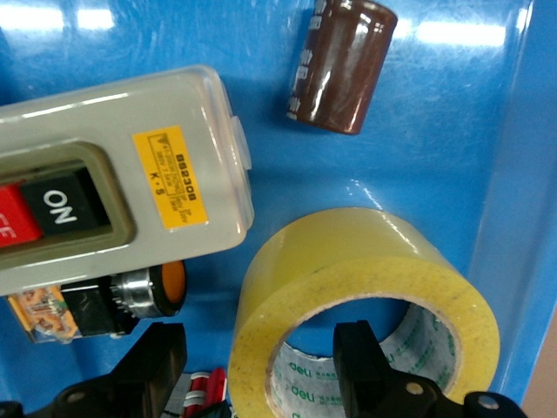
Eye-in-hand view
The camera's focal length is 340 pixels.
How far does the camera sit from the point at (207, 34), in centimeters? 13.1
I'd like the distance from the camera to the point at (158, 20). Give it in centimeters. 12.9
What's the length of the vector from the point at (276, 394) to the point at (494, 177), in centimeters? 14.0
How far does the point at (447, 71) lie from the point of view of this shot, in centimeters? 13.9
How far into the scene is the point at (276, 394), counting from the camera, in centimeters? 14.7
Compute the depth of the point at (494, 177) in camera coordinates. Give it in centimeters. 15.5
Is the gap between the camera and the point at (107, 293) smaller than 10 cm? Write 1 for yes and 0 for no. 0
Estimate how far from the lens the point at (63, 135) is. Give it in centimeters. 9.4
